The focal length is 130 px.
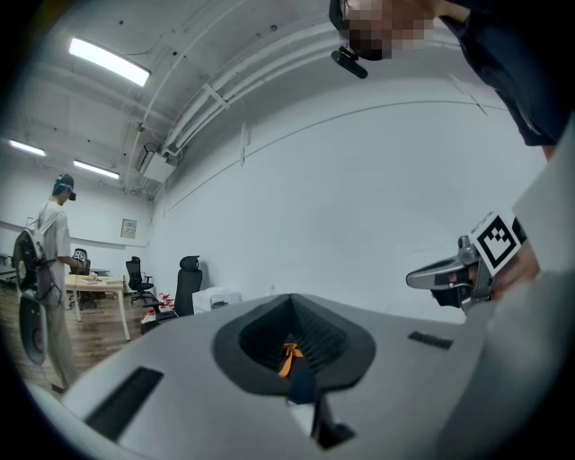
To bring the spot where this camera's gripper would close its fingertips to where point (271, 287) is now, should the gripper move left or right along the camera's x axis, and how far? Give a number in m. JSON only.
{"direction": "left", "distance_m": 0.082}

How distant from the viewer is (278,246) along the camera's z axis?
3.151 ft

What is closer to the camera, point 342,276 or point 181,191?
point 342,276

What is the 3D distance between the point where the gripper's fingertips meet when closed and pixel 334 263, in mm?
728

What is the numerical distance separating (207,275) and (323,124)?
1.837 meters

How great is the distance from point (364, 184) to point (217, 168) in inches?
63.83

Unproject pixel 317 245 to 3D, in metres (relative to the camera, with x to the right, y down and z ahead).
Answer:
(0.192, 0.102, 0.830)

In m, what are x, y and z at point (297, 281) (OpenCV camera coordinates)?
(0.072, 0.344, 0.855)

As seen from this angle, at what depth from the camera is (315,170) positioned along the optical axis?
2.961 ft

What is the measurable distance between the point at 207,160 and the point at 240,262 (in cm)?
167.9

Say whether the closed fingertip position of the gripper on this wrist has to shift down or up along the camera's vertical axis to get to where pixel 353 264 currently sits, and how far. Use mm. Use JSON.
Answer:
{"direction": "down", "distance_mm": 147}

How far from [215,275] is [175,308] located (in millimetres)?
646

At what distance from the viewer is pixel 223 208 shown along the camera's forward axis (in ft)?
4.369

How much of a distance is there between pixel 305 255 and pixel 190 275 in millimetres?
1213

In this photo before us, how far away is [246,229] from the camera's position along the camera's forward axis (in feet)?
3.698

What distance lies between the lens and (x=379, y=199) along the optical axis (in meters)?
0.689

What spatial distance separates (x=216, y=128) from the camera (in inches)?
69.78

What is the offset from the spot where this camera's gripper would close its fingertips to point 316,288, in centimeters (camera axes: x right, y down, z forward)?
(17.7, 31.7, 68.2)

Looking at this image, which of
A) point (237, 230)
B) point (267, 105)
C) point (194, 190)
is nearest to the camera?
point (237, 230)

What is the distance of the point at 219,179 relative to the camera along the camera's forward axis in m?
1.458

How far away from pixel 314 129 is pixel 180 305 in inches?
83.58

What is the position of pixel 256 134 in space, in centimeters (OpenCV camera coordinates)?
(-34.1, -107.3, 132.2)

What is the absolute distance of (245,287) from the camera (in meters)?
1.050

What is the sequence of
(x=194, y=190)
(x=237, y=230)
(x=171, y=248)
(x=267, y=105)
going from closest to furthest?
(x=237, y=230) → (x=267, y=105) → (x=194, y=190) → (x=171, y=248)

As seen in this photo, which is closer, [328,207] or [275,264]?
[328,207]

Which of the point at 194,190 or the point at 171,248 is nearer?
the point at 194,190

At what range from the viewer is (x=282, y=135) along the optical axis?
1091 mm
